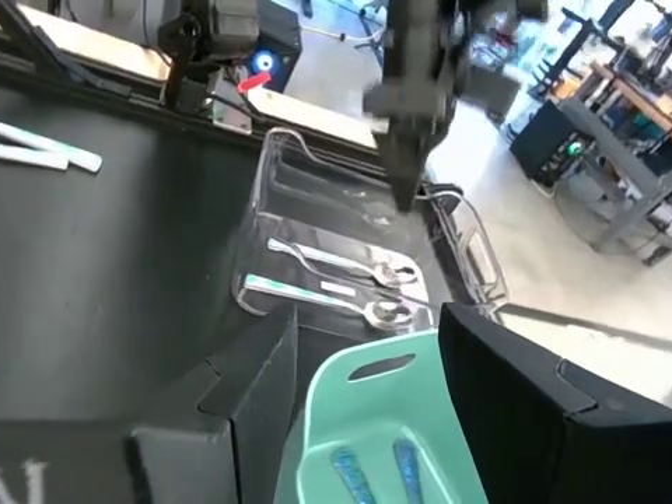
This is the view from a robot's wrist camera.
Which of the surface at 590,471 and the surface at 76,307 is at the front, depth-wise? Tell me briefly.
Going with the surface at 590,471.
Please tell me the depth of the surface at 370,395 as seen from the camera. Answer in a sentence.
The camera is 0.347 meters from the surface at 370,395.
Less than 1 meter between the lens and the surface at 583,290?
No.
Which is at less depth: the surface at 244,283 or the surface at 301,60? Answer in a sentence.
The surface at 244,283 is closest.
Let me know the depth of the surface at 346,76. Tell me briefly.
About 3.191 meters from the camera.
